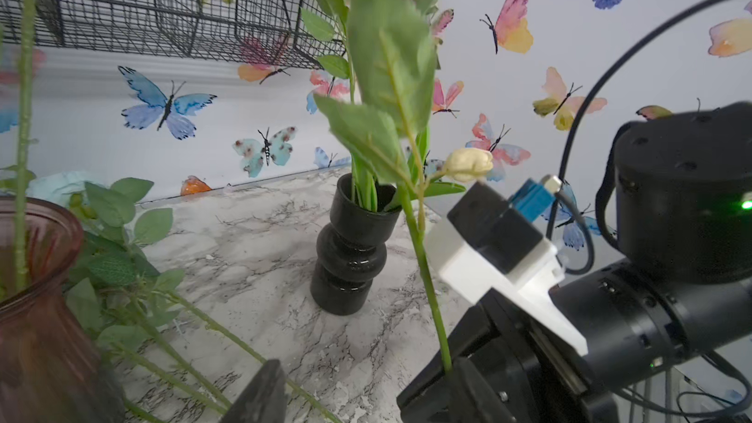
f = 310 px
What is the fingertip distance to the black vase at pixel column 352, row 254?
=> Roughly 32.1 centimetres
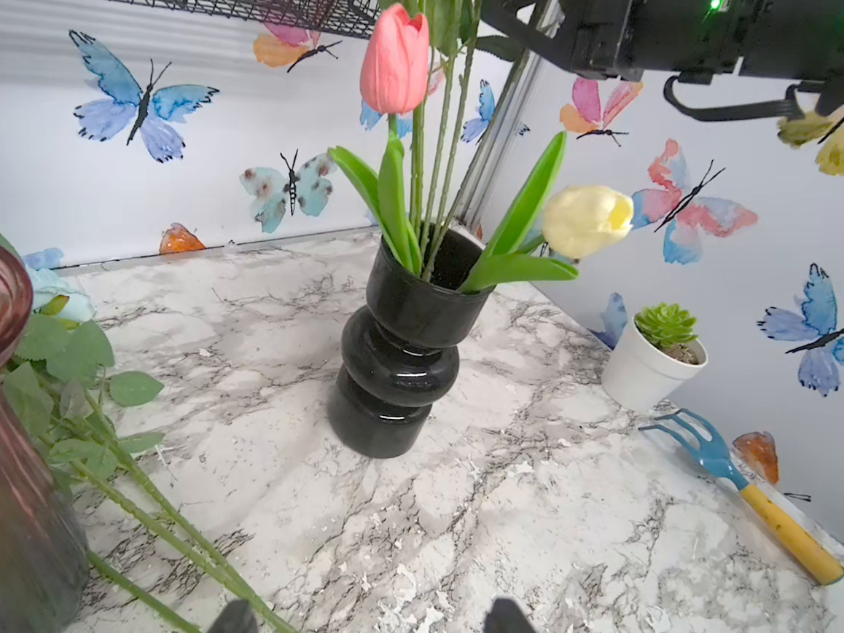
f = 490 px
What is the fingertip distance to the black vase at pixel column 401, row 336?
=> Roughly 28.4 centimetres
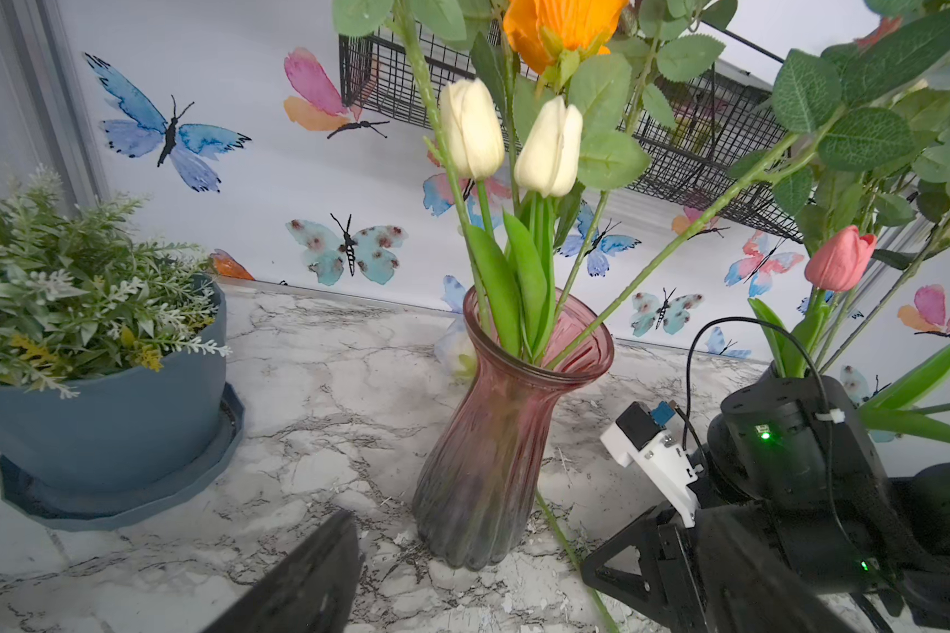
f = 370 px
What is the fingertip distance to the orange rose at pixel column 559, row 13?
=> Roughly 24.4 centimetres
